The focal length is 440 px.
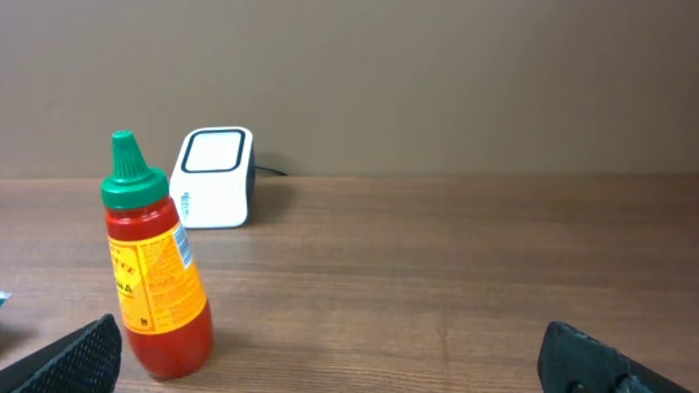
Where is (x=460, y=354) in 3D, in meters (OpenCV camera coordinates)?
(0.085, 0.121, 0.340)

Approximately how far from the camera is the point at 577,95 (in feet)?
1.909

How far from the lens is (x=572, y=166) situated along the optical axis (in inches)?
24.77

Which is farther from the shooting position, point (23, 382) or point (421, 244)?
point (421, 244)

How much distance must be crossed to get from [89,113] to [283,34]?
31.7 cm

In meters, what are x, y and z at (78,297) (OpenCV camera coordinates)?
(-0.259, 0.096, 0.406)

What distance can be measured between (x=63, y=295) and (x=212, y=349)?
0.179 meters

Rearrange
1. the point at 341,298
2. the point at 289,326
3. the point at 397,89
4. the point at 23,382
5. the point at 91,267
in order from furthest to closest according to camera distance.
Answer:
the point at 397,89 > the point at 91,267 > the point at 341,298 > the point at 289,326 > the point at 23,382

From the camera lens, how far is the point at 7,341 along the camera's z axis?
0.355 meters

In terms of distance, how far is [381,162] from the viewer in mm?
637

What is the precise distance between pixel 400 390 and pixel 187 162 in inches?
14.15

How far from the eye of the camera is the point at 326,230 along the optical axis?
510 millimetres

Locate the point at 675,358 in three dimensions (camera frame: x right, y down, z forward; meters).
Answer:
(0.241, 0.120, 0.335)

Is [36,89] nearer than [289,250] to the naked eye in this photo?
No

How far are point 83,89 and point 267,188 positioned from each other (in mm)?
302

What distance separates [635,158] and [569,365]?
646 millimetres

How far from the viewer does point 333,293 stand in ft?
1.335

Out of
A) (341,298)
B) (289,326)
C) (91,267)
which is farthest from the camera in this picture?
(91,267)

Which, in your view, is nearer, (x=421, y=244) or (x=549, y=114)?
(x=421, y=244)

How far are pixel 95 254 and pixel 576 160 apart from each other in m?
0.631

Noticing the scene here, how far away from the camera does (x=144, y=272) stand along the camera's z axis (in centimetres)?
27.6

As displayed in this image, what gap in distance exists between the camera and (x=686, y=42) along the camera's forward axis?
54.6cm

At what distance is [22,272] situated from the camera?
0.443 meters
